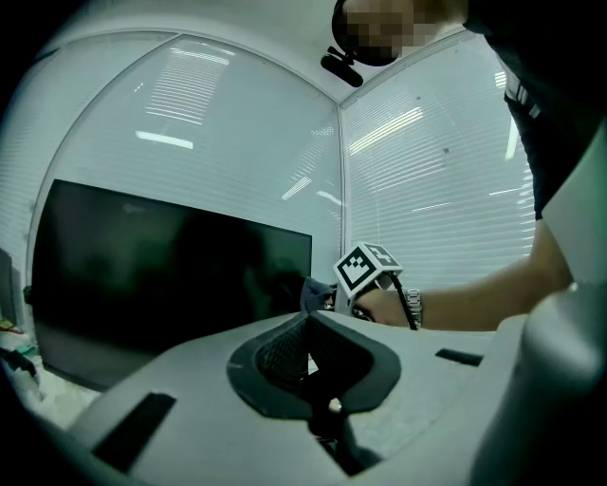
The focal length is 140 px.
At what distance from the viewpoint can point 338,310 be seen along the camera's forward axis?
0.211 metres

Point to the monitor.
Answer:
(160, 275)

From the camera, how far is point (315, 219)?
2.050 feet

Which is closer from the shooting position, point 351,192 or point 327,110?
point 351,192

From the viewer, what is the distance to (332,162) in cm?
74.2

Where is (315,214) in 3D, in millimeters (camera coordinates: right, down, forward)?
(46, -120, 628)

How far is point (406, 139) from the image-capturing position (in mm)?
491

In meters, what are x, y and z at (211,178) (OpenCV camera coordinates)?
(-0.302, -0.202, 0.397)

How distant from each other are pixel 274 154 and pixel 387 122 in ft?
2.057

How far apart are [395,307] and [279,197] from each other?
1.643 feet

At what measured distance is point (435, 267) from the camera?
0.372 meters

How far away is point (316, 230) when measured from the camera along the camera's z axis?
2.037 ft

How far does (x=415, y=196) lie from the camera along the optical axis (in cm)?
45.7

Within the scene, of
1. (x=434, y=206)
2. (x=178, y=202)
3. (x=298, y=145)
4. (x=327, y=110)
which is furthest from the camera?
(x=327, y=110)

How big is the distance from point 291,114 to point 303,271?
2.641ft

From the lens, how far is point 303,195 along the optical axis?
600mm

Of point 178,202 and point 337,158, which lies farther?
point 337,158

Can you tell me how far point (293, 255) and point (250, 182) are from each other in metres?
0.330
